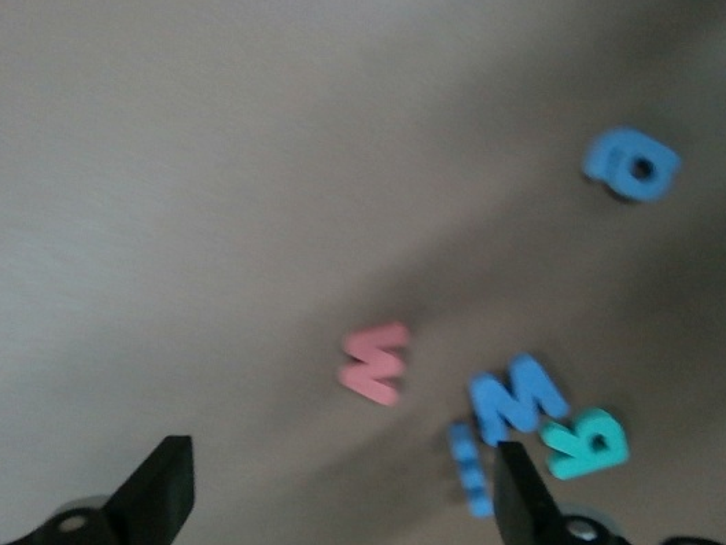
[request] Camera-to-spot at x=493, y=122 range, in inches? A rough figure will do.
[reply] About 8 inches from the camera.
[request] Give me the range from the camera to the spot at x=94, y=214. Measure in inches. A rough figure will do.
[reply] The spot at x=94, y=214 sits about 9 inches away.
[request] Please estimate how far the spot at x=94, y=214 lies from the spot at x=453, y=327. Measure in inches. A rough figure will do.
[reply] That's roughly 6 inches.
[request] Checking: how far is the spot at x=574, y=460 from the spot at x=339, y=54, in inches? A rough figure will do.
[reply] Roughly 8 inches.
